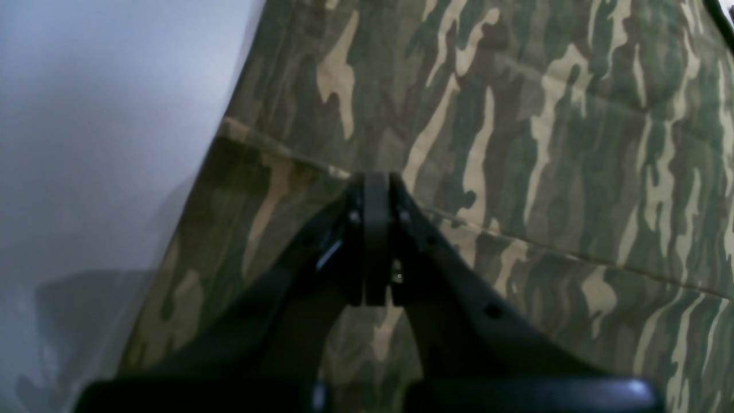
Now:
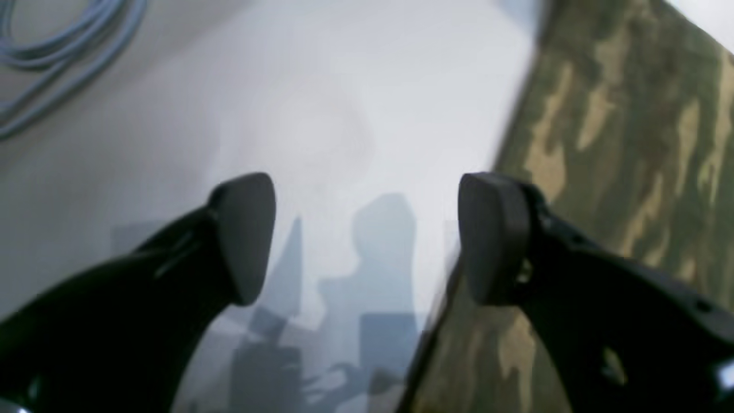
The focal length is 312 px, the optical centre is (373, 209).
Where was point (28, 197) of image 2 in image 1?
out of view
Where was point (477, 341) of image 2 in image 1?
[296, 62]
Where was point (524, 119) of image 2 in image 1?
out of view
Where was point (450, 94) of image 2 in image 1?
out of view
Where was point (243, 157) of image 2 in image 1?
out of view
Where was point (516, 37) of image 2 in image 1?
out of view
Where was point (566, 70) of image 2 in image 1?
out of view
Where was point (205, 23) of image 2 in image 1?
out of view
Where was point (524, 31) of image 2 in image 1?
out of view
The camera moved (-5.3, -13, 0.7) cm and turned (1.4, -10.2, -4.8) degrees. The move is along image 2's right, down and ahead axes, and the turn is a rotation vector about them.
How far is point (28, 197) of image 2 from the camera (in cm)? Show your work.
Match in image 1: out of view, so can't triangulate
Estimated depth ≈ 14.4 cm
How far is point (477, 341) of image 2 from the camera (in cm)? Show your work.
Match in image 1: (296, 62)
Lens distortion: small
With the camera's turn undone = (296, 62) rotated by (-1.4, 10.2, 4.8) degrees = (365, 71)
Parallax in y = 71 − 341 = -270 px
Pixels from centre = 71 − 209 = -138 px
Depth = (focal length × move down − pixels from centre × move ahead) / parallax = (312 × (-13) − (-138) × 0.7) / (-270) = (-4056 − (-96.6)) / (-270) = -3959.4 / (-270) = 14.7 cm
